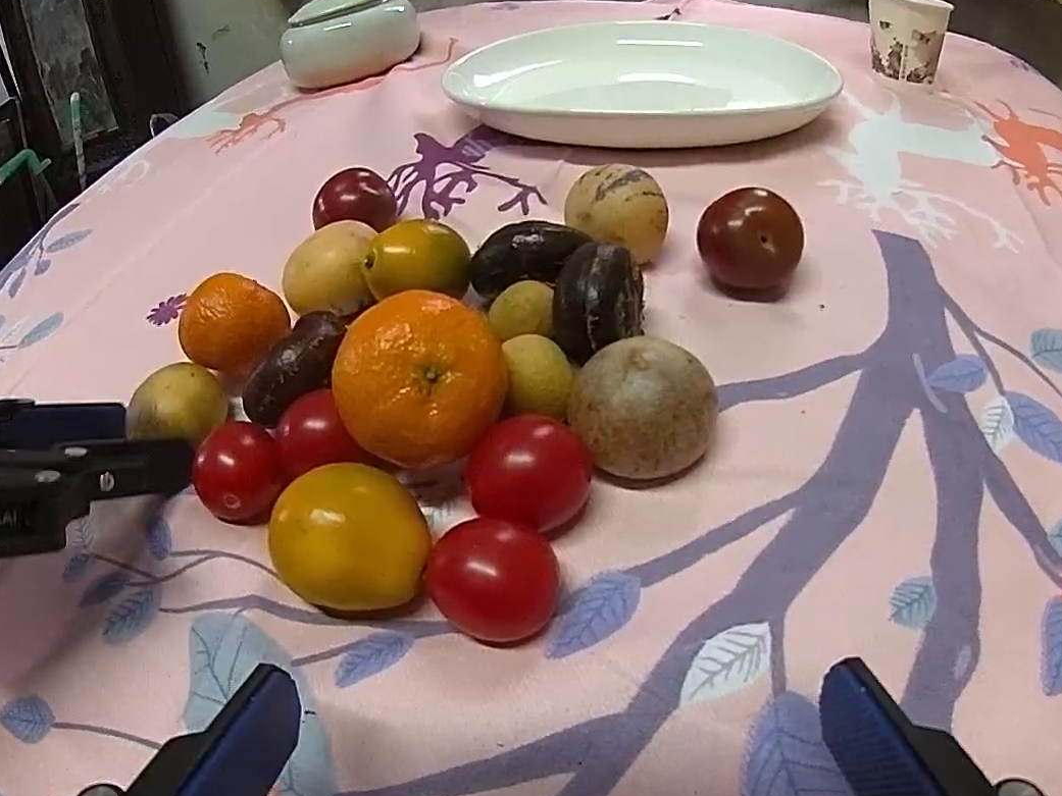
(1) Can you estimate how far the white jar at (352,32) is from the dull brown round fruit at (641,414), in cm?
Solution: Somewhere around 52.3 centimetres.
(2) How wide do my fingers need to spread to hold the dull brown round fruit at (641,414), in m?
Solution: About 0.039 metres, judging by the image.
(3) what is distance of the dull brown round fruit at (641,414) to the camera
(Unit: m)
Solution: It's about 0.158 metres away.
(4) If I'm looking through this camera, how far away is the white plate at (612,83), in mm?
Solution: Roughly 376 millimetres from the viewpoint.
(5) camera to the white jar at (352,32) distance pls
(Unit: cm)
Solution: The white jar at (352,32) sits about 43.2 centimetres away.
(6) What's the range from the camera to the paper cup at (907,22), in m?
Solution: I'd estimate 0.317 metres.
